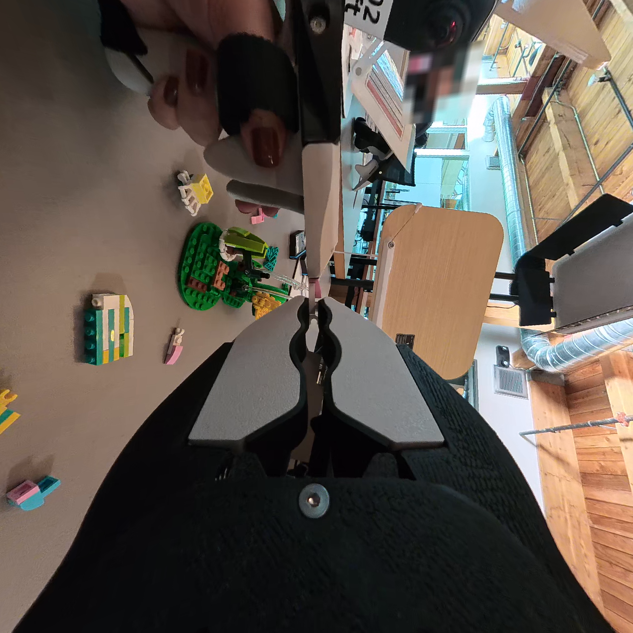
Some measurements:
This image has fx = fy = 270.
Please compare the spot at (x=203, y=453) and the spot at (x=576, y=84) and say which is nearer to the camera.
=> The spot at (x=203, y=453)
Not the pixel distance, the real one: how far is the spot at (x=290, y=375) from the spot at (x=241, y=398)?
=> 16 mm
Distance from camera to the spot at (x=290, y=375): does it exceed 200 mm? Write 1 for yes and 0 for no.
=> 0
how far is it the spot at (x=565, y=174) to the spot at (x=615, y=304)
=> 4728 mm
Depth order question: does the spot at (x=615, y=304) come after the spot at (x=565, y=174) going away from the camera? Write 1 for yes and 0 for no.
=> 0
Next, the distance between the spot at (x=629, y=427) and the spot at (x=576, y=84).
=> 5270 mm
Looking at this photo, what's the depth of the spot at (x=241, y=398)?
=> 75 mm
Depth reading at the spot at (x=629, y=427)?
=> 2256 mm
